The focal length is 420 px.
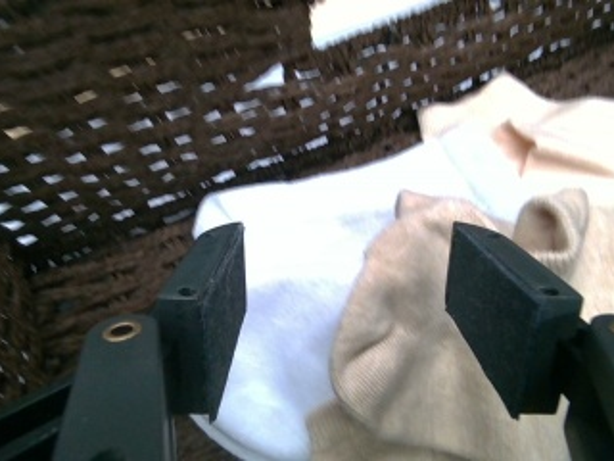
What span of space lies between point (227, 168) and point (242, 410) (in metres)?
0.11

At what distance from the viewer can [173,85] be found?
157mm

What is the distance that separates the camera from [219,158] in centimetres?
19.4

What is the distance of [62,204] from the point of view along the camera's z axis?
17.4 centimetres

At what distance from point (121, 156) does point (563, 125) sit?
0.21 metres

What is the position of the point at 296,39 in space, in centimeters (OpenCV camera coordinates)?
(-0.4, -7.6, 16.6)

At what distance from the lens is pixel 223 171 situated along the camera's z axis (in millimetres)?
204

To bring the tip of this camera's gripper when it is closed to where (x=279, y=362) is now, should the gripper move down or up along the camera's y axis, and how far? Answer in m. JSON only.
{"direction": "down", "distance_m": 0.038}

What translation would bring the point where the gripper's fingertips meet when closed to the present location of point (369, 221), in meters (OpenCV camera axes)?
(0.015, -0.011, 0.049)

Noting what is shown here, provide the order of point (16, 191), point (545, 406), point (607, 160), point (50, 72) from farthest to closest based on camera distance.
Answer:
point (607, 160) > point (16, 191) > point (50, 72) > point (545, 406)

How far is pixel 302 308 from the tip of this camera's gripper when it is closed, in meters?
0.04

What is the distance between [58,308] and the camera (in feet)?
0.59

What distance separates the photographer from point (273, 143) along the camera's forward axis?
203 mm

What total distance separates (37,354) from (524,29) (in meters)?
0.28

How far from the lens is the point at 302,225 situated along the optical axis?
0.17m

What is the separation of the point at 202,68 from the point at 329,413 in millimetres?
131

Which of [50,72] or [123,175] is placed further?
[123,175]

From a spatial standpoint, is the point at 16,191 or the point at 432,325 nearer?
the point at 432,325

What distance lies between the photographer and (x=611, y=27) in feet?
0.86

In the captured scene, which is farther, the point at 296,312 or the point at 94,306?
the point at 94,306

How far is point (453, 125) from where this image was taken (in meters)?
0.21

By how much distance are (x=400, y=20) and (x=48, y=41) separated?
138 mm

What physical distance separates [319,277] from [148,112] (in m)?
0.09

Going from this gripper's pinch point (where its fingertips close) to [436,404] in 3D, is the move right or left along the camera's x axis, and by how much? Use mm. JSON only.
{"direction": "right", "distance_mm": 27}

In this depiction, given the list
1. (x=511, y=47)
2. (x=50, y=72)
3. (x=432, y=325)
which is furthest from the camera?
(x=511, y=47)

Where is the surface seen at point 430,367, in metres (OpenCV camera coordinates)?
(0.034, 0.038, 0.114)

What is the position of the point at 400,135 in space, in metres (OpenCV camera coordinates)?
(0.051, -0.052, 0.228)
